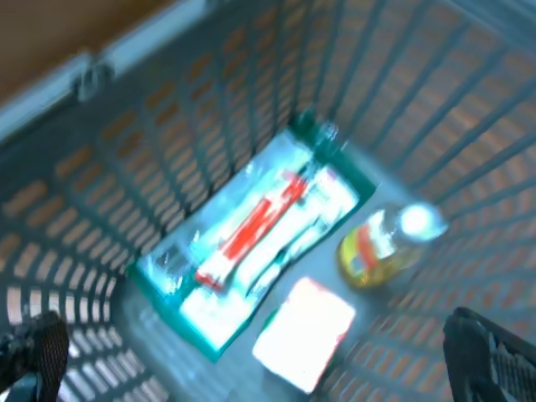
What's the image-vertical offset of the grey basket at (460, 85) from the gripper's line in the wrist camera (cm)? Use signs: + is down.
-2.5
What's the horizontal offset of the yellow bottle from the tool tip in this view (cm)? Count right as positive.
11.0
what sideways move puts the gripper in line with the grey basket (cm)? Use signs: + is right.
17.8
Estimate how much forward motion is left before the fingertips draw even with the grey basket. Measure in cm.
25.6
